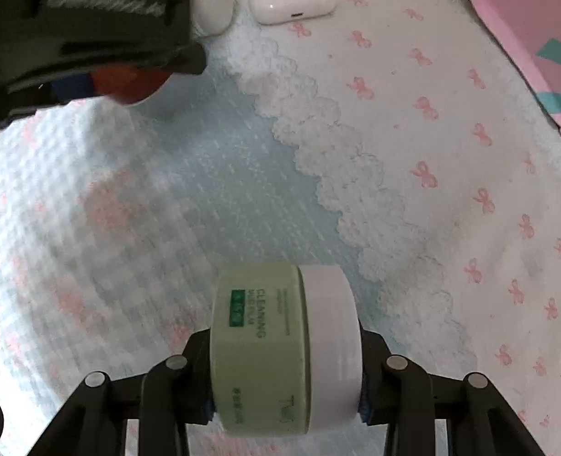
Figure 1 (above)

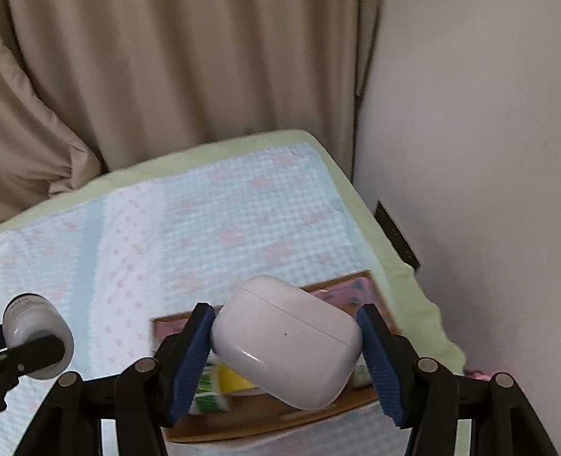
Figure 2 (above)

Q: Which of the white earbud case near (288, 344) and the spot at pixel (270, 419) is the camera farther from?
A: The spot at pixel (270, 419)
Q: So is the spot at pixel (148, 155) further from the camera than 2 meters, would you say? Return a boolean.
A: False
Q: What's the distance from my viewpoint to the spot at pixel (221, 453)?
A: 0.296 meters
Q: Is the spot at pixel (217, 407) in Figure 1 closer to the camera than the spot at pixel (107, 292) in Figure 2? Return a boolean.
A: True
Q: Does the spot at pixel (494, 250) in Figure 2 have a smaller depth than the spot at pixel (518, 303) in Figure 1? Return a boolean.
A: False
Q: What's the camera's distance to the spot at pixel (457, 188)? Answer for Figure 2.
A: 0.471 meters
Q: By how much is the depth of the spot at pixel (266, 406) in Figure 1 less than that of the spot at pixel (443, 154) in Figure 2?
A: 0.417 meters
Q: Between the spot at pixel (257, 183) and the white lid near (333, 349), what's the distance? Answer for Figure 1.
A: 0.093 meters
